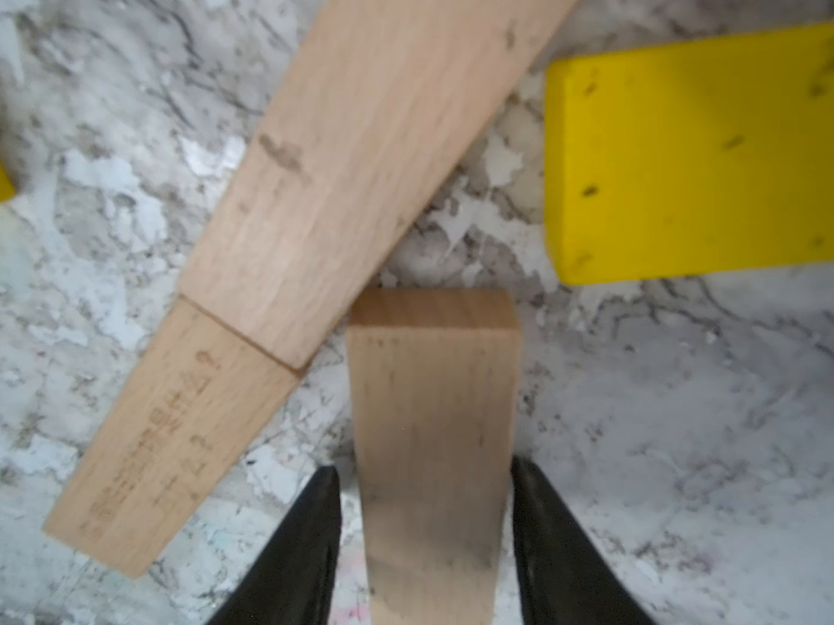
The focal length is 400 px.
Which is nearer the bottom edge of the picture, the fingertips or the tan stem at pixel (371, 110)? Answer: The fingertips.
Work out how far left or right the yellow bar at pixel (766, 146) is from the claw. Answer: 0.046 meters right.
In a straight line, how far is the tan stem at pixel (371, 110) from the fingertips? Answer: ~0.081 meters.
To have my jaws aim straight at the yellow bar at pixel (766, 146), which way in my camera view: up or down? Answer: Up.
